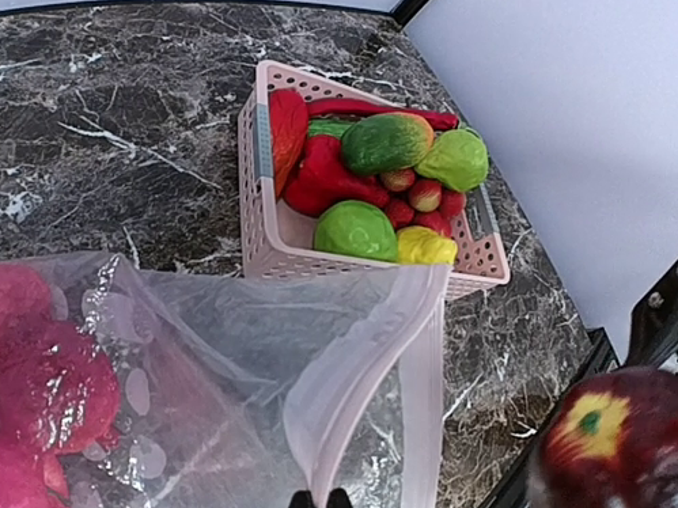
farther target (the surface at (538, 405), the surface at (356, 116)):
The surface at (538, 405).
